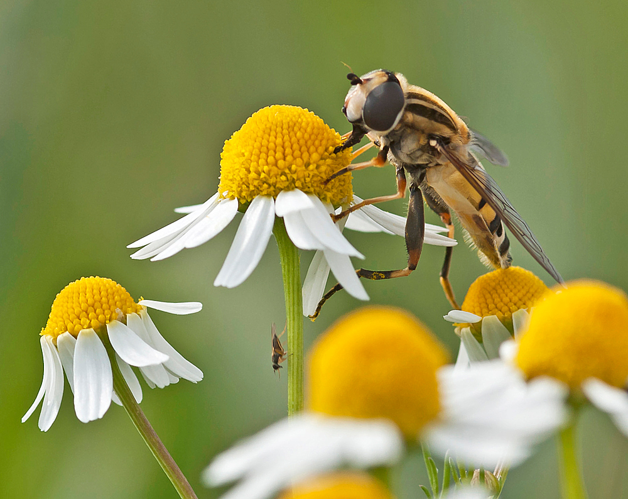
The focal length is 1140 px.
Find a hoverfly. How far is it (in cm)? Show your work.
Position in the image: (433, 173)
Edges: (352, 73), (559, 282)
Size in the image = √((559 - 352)² + (282 - 73)²) = 294 px
Real size ≈ 1.6 cm
Distance from the camera = focal length × real size / size in the image = 1140 × 1.6 / 294 = 6.2 cm
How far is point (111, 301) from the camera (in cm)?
5.1
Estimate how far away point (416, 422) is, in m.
0.034
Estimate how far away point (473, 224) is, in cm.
6.2
